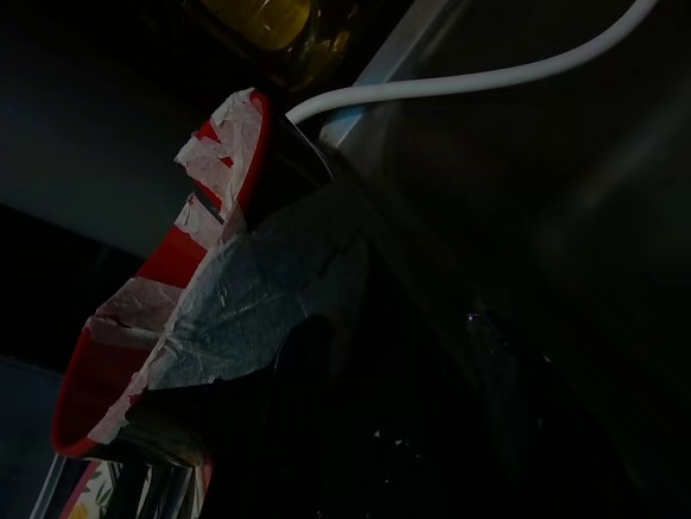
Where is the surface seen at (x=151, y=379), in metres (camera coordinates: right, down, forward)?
(-0.051, 0.031, 0.128)

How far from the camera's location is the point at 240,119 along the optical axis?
0.553ft

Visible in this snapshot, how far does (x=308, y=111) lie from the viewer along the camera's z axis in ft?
1.025

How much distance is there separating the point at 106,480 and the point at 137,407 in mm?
179

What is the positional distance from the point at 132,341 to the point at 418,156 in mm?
190

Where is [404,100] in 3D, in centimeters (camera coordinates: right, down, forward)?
(3.7, -9.9, 30.2)

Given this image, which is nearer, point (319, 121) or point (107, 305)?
point (107, 305)

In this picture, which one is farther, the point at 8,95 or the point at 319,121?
the point at 319,121

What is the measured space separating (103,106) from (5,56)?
0.048 metres

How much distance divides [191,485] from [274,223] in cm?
12.8

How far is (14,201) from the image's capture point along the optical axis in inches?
11.18

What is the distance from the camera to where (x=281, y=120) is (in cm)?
16.0

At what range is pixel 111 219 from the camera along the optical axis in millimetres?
299

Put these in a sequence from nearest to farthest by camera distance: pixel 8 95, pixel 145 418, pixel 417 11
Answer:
pixel 145 418 → pixel 8 95 → pixel 417 11

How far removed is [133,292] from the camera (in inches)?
9.05

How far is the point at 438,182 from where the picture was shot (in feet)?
0.972

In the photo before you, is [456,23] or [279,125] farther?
[456,23]

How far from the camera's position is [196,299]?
0.129m

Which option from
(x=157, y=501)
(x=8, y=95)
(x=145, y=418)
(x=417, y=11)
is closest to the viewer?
(x=145, y=418)

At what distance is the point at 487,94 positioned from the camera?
0.310 metres

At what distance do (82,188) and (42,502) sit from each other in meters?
0.225

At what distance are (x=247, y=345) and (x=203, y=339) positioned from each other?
0.013 m

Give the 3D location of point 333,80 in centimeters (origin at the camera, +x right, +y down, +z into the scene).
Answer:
(-0.8, -12.3, 33.4)
